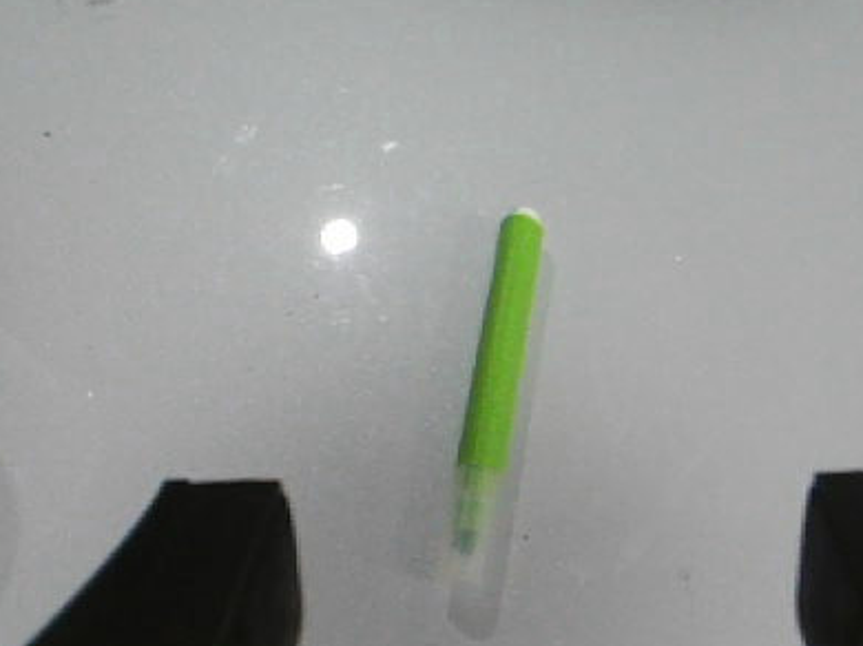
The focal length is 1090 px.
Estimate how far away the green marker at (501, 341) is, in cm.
37.7
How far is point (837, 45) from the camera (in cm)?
44.3
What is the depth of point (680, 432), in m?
0.36
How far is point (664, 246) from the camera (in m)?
0.40
